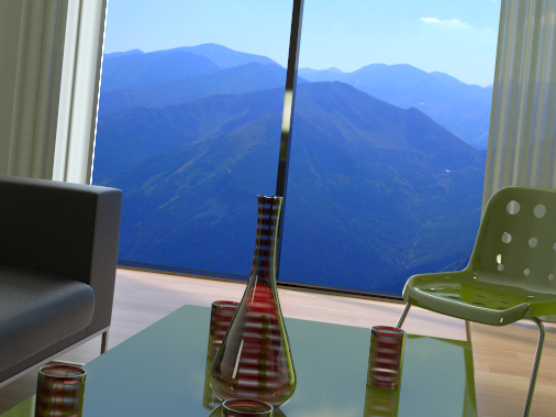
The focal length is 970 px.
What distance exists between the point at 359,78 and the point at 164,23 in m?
2.38

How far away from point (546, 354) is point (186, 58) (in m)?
7.76

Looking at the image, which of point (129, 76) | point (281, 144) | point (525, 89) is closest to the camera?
point (525, 89)

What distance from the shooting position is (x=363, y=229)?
1150cm

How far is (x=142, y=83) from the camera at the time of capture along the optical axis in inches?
443

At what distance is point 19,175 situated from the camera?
545 cm

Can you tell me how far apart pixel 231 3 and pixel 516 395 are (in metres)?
8.50

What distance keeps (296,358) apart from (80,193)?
1104mm

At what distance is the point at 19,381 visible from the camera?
3125 millimetres

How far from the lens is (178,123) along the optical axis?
11405mm

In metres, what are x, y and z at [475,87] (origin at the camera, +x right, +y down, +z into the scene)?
(2.26, -1.39, 11.13)

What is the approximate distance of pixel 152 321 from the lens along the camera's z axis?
420 centimetres

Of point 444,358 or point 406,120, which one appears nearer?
point 444,358

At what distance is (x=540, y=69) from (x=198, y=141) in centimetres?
690

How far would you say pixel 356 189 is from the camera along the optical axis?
11477mm

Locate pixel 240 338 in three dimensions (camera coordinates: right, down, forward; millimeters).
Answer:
(-71, 239, 1831)

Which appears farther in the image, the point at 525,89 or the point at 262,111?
the point at 262,111

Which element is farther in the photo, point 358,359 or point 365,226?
point 365,226

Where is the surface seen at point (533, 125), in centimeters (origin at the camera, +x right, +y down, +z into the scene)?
(131, -42, 499)

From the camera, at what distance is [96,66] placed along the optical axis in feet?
17.5

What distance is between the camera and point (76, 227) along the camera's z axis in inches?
122

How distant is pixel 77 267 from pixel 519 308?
1356mm

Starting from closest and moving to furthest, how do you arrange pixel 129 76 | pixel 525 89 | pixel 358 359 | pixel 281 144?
1. pixel 358 359
2. pixel 525 89
3. pixel 281 144
4. pixel 129 76
